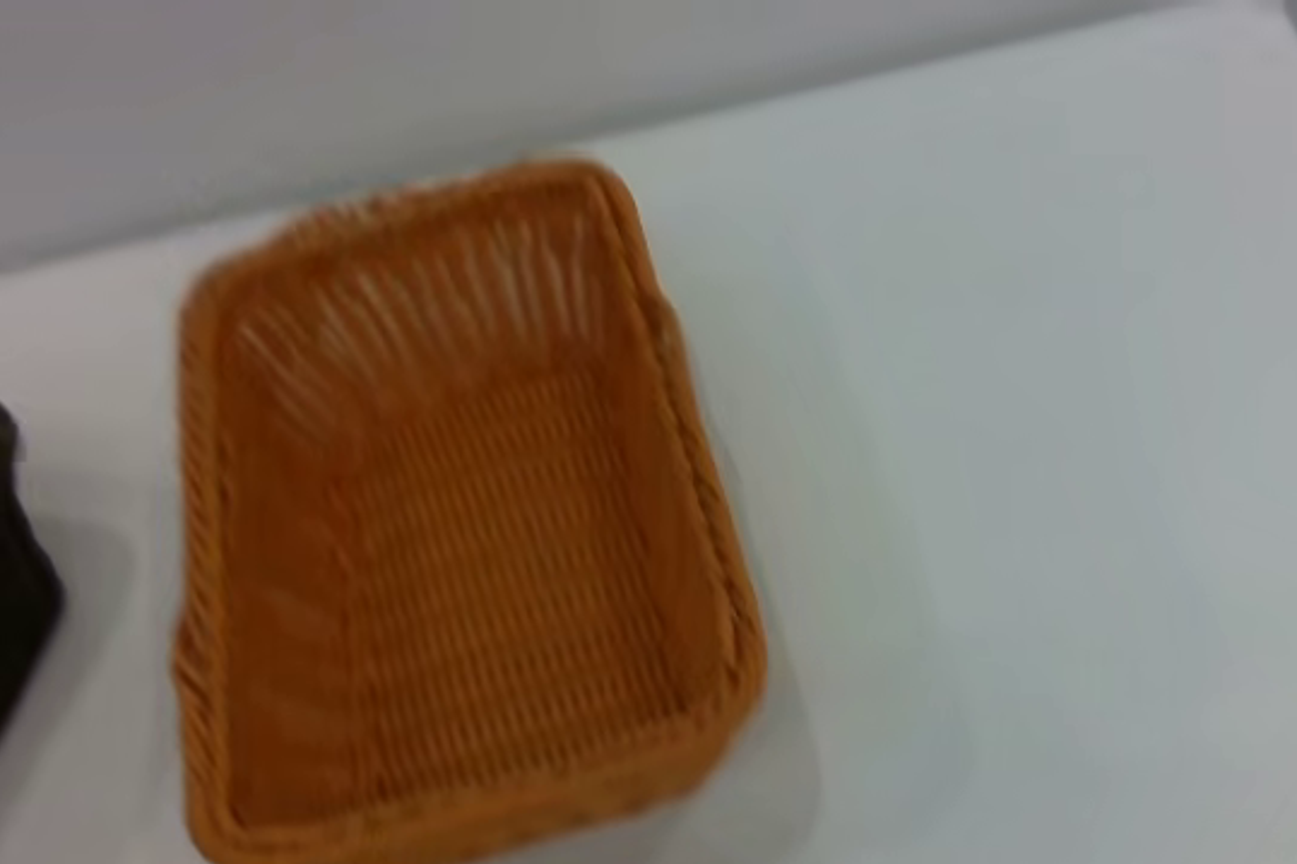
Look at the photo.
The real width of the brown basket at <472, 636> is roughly 19 cm.
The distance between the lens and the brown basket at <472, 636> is 59 cm.
